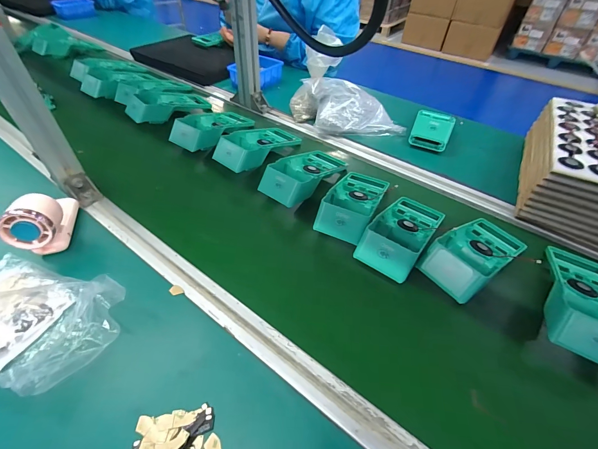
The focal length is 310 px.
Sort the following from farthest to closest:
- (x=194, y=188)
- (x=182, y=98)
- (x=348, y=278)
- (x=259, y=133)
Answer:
(x=182, y=98)
(x=259, y=133)
(x=194, y=188)
(x=348, y=278)

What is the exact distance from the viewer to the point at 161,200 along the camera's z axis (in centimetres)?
55.4

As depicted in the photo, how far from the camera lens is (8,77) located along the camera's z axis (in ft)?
1.31

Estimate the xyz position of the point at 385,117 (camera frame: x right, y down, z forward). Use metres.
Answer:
(0.211, -0.261, 0.747)

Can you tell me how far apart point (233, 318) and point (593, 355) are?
0.42 metres

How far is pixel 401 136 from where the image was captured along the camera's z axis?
27.92 inches

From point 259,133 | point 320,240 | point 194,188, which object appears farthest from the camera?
point 259,133

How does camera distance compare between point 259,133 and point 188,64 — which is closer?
point 259,133

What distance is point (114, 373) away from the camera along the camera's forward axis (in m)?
0.33

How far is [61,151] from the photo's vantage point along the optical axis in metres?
0.49

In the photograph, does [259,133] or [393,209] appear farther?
[259,133]

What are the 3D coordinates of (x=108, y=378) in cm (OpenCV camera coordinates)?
(-20.5, 16.6, 33.0)

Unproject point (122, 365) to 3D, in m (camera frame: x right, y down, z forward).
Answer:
(-0.195, 0.155, 0.339)

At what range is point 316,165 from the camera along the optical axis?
0.60 metres

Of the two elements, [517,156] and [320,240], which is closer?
[320,240]

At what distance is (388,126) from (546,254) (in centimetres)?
40.0

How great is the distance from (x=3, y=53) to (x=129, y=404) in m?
0.45

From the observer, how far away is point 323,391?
1.073ft

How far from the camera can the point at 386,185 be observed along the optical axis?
0.57 m

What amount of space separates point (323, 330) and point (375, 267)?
0.356 feet

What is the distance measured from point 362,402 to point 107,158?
64.2cm

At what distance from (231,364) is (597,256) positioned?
22.70 inches

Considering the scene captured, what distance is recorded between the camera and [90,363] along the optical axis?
337 mm
